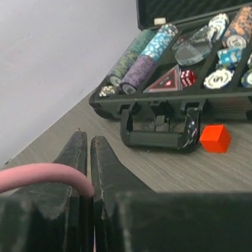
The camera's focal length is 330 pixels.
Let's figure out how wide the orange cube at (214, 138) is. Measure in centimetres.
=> about 3.9cm
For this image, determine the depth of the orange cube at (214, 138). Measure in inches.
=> about 15.7in
